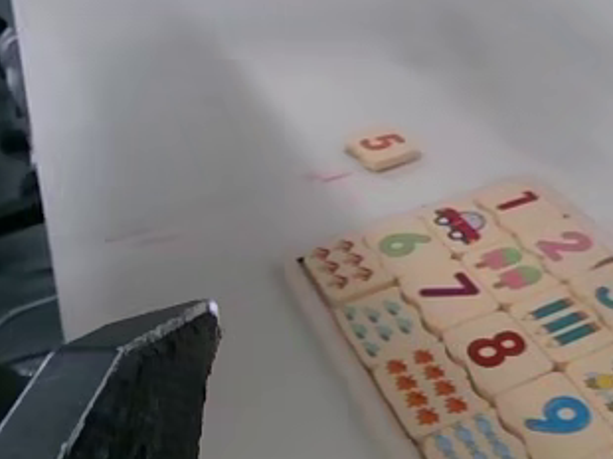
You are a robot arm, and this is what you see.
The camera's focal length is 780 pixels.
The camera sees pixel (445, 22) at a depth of 20.5 inches.
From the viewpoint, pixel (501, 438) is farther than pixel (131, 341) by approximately 6.0 inches.
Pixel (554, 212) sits 12.8 inches from the camera.
